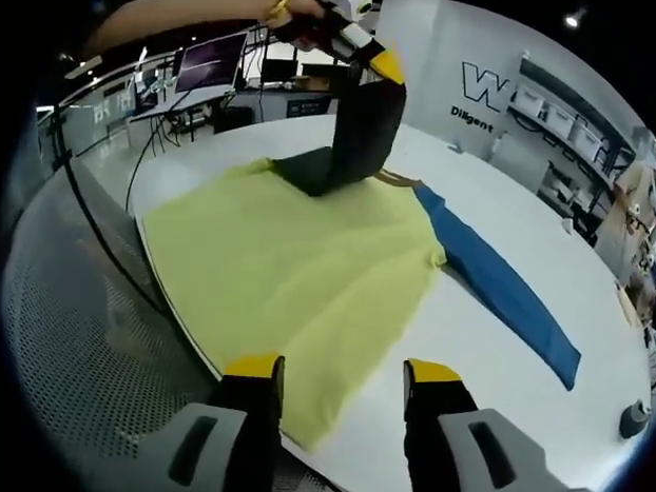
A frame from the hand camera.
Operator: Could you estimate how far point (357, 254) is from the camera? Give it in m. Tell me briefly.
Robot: About 0.25 m from the camera.
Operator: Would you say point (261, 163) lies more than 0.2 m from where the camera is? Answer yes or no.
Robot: yes
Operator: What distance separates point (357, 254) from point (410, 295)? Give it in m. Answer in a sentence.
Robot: I'd say 0.08 m.
